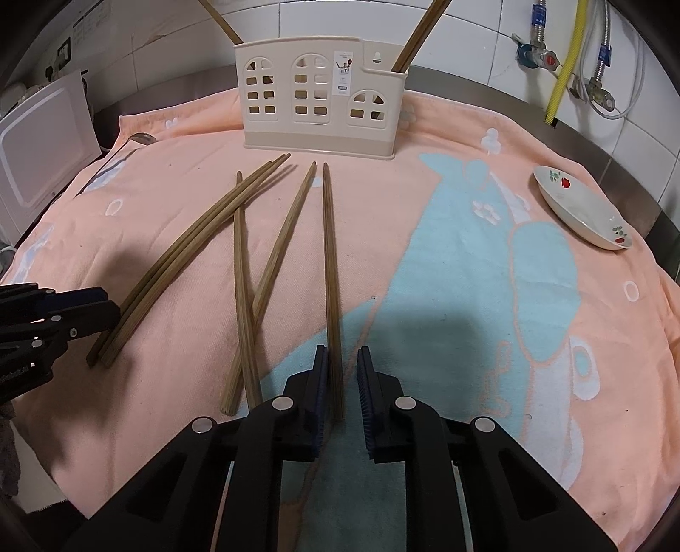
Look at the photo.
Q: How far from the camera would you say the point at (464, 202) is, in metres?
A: 0.231 metres.
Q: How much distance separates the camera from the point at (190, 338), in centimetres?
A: 12.9 centimetres.
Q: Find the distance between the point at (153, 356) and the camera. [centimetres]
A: 11.9 centimetres.
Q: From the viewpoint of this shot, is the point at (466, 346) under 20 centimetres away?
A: Yes.
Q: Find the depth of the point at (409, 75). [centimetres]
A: 27.3 centimetres.
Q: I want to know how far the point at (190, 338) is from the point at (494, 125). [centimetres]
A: 45.6 centimetres.
